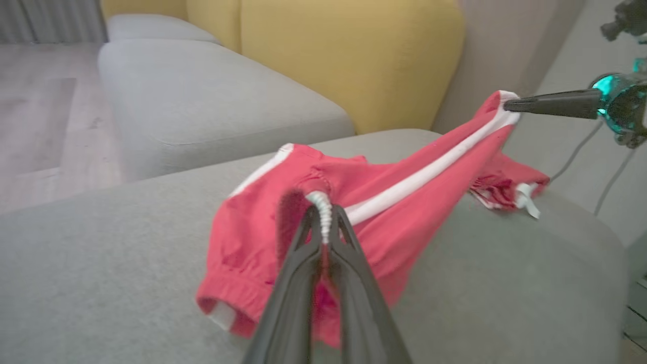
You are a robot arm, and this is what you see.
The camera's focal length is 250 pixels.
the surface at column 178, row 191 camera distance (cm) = 30.4
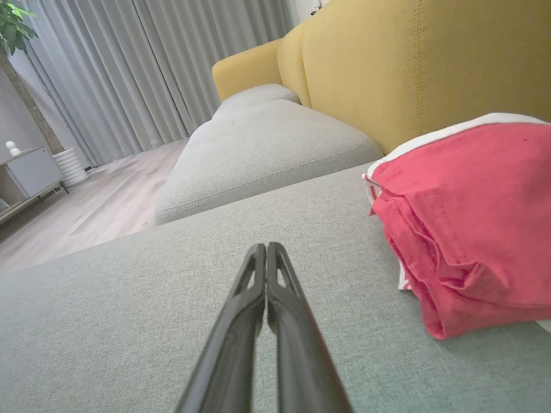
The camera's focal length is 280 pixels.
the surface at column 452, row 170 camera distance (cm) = 19.6
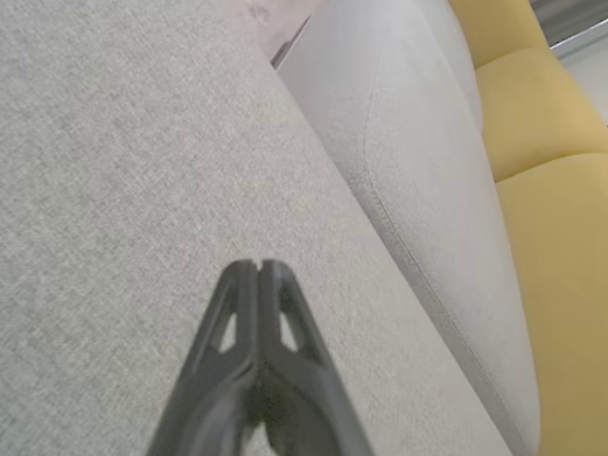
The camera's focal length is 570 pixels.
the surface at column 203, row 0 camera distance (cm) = 31.9
